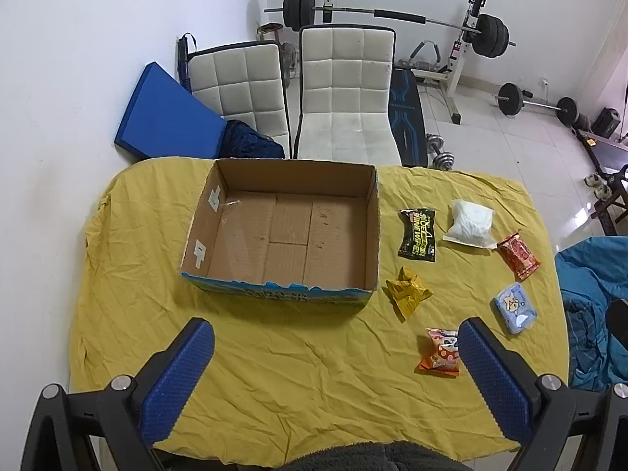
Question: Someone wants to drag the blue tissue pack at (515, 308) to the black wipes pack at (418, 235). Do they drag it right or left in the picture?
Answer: left

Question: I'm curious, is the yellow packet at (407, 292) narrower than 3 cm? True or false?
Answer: False

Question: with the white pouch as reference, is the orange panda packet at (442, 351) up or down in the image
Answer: down

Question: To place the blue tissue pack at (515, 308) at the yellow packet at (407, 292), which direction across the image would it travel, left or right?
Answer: left

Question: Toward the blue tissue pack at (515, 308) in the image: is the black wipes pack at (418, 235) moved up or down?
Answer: down

